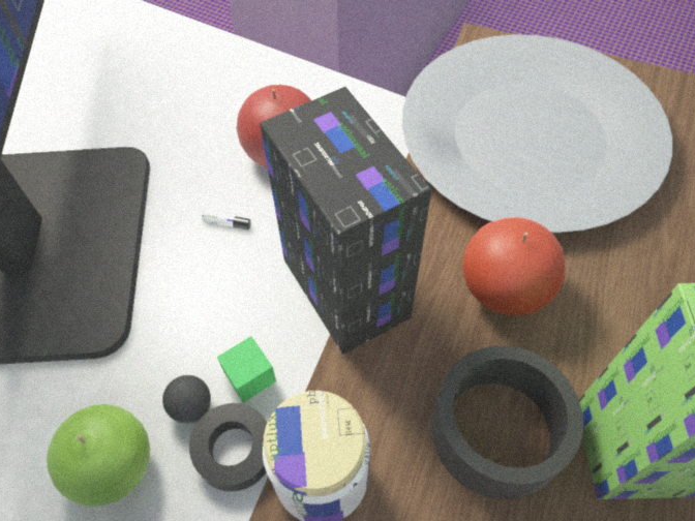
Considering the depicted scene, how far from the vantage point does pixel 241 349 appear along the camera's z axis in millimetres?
491

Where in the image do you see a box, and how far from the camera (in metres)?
(346, 215), 0.381 metres

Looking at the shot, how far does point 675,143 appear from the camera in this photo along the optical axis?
632 millimetres

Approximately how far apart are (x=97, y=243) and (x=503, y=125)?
0.40 metres

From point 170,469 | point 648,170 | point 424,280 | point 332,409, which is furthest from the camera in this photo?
point 648,170

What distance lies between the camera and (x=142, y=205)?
0.59m

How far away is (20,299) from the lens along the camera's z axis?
1.769 feet

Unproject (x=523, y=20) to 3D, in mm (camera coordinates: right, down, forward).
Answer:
(550, -750, 2062)

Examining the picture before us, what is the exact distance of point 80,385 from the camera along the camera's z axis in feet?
1.67

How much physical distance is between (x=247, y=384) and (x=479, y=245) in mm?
203

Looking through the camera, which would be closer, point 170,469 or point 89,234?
point 170,469

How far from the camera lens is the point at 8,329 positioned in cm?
52.5

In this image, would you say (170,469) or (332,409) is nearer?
(332,409)

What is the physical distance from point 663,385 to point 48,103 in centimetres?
61.9

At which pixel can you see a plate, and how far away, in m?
[537,132], 0.635 m

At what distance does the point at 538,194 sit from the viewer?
59.6 centimetres

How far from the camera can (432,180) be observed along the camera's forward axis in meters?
0.58

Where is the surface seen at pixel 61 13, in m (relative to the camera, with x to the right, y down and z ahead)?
(-0.331, -0.286, 0.747)

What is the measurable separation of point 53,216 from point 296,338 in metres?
0.25
